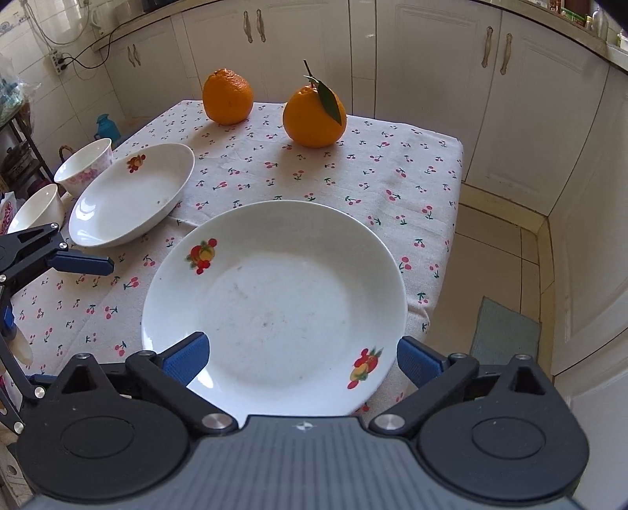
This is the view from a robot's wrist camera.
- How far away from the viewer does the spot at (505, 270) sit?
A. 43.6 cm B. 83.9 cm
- B
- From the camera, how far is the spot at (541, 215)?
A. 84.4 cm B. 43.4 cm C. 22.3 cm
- A
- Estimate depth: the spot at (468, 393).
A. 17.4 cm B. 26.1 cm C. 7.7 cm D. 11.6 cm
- C
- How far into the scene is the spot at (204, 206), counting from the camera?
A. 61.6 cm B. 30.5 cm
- B
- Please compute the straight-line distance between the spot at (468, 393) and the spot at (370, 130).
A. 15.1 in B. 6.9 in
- A
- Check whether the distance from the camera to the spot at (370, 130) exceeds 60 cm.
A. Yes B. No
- B
